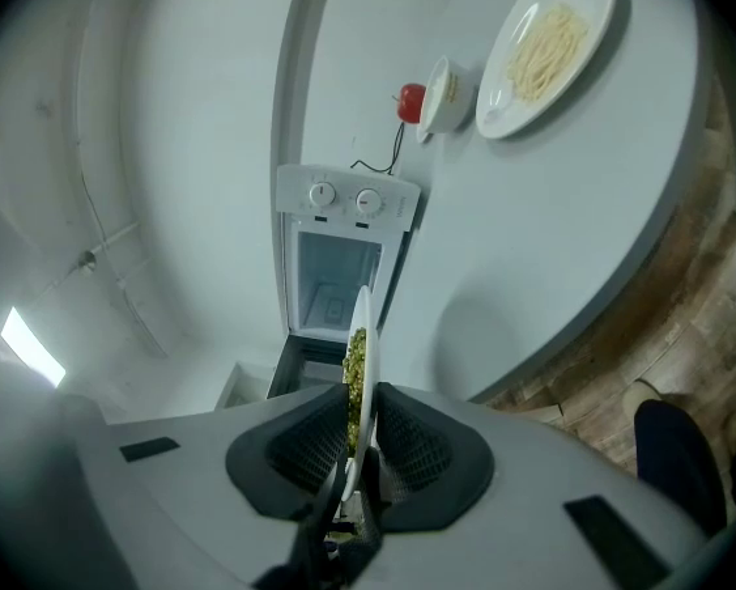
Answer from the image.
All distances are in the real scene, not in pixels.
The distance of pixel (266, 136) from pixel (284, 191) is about 112 cm.
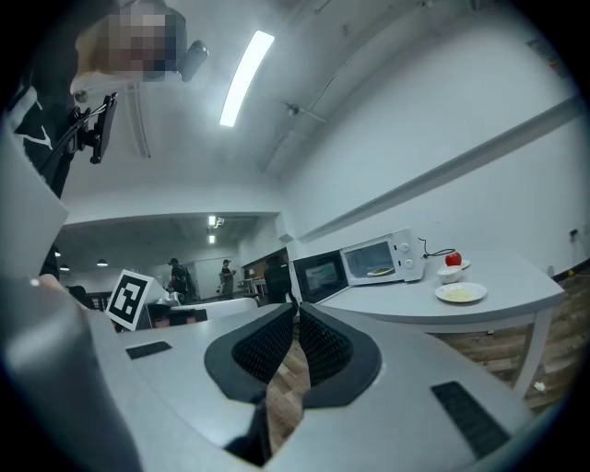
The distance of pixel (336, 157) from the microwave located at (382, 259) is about 169 cm.
